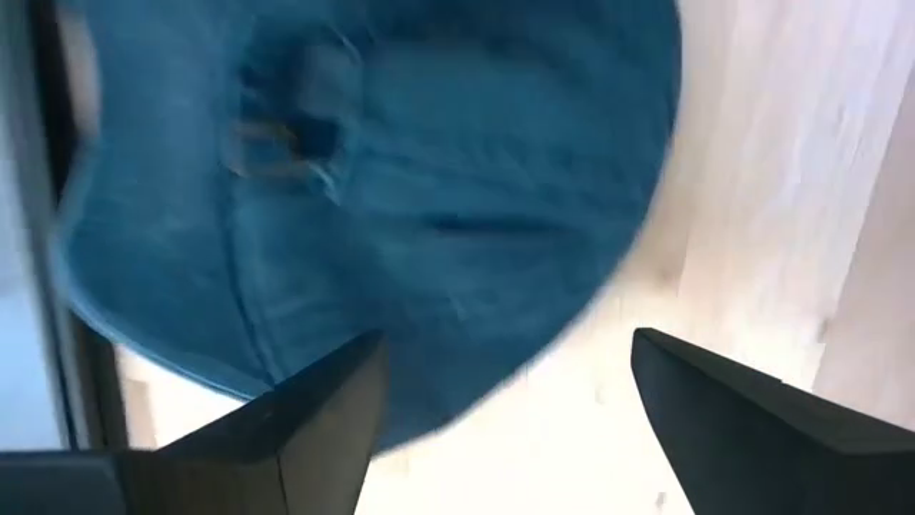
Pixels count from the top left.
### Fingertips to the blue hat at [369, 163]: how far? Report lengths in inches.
around 3.4 inches

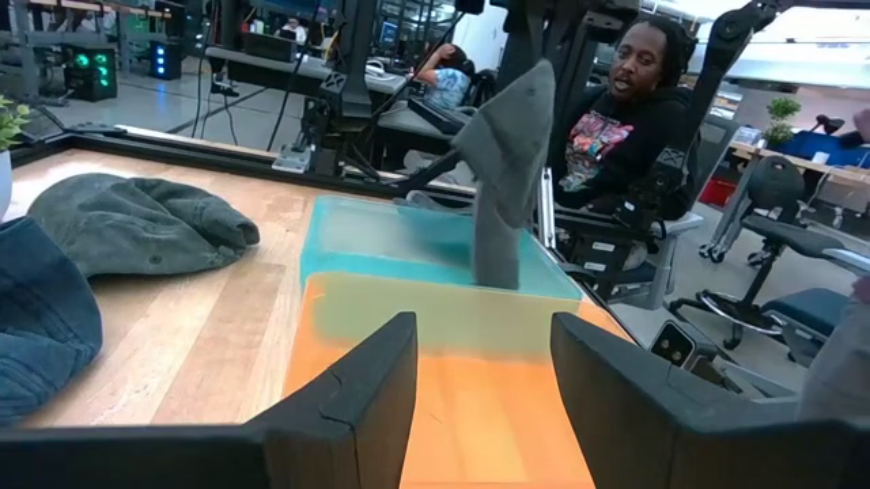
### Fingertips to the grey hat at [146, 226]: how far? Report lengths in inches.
around 16.0 inches

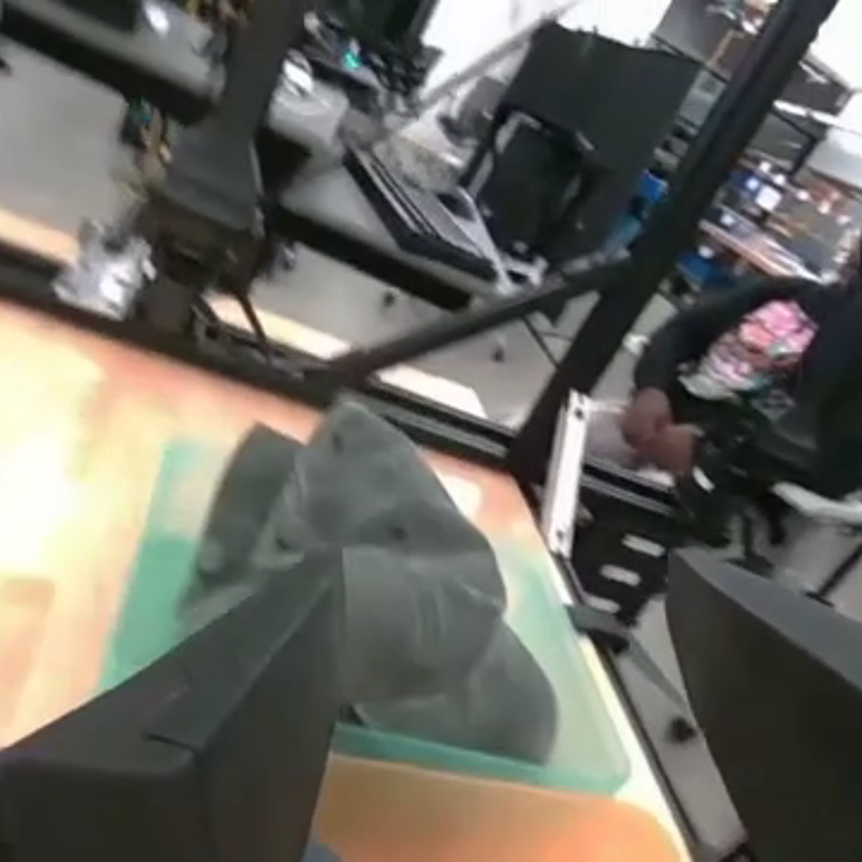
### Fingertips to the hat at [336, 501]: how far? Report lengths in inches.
around 11.3 inches

